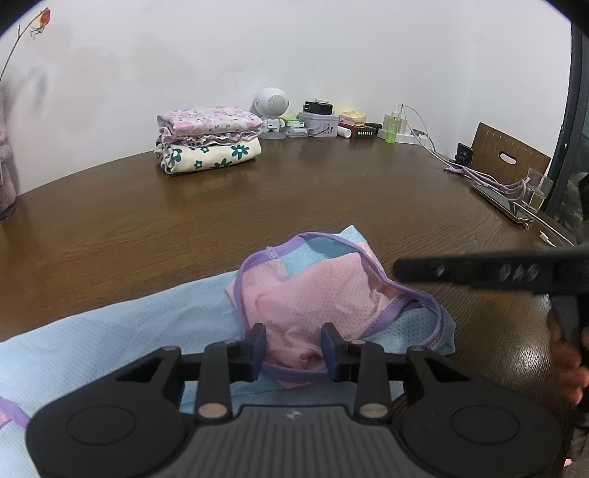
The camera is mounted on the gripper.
Where along the depth axis is the surface at [338, 90], counting from the camera? Tell me briefly.
Answer:
72.1 centimeters or so.
Is it more than 20 centimeters from the camera to the surface at [402, 221]? (yes/no)
Answer:
Yes.
Looking at this photo, would you say the table at [258, 206] is nearer to the camera than the garment at [313, 294]? (yes/no)
Answer:
No.
Estimate how far from the lens the surface at [500, 179] is. Tell me briefly.
Answer:
92.7 centimeters, roughly.
Quick one: depth of the surface at [370, 77]? Answer in a sentence.
Answer:
That's 74.6 centimeters.
Can you tell how far the surface at [260, 237] is from the camera? Tell me briefly.
Answer:
Estimated at 27.4 centimeters.
What depth does the camera see the surface at [469, 222] at? Answer in a sentence.
Answer:
The depth is 37.0 centimeters.
Measure the straight-line distance from the surface at [370, 77] to the garment at [313, 294]. Tell me briefly.
Answer:
~90.8 centimeters
